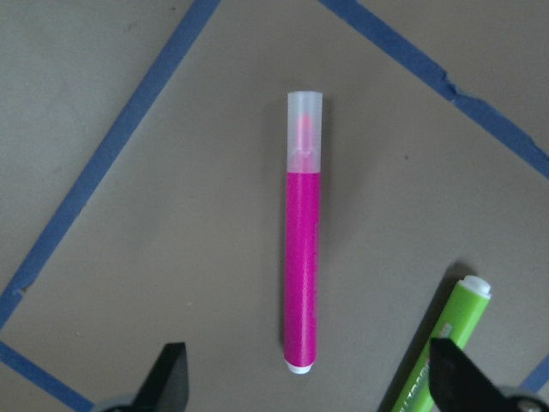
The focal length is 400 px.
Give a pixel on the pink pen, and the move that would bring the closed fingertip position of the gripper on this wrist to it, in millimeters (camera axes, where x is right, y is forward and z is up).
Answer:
[300, 267], offset (0, 25, 29)

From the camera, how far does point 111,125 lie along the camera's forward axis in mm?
191

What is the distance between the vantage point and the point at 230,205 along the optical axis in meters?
0.195

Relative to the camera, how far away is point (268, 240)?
197 mm

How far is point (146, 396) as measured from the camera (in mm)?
111

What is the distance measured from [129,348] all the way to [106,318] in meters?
0.020

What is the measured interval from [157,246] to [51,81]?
0.093 m

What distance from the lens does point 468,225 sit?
0.626 ft

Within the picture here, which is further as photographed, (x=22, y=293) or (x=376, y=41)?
(x=22, y=293)

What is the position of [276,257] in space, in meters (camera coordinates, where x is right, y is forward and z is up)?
(0.000, 0.198, -0.026)

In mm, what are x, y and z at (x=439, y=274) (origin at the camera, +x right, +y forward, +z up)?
(80, 195, -33)

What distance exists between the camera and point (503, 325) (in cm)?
19.8

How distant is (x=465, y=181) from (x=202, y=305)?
142 mm

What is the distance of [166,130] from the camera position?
191 mm

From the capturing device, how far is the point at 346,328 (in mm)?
201

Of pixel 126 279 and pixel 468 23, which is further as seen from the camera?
pixel 126 279

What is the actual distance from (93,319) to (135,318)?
0.022m

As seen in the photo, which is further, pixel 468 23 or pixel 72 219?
pixel 72 219

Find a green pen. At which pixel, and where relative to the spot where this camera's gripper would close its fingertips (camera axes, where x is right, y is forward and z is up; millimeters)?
(461, 314), offset (74, 24, 7)
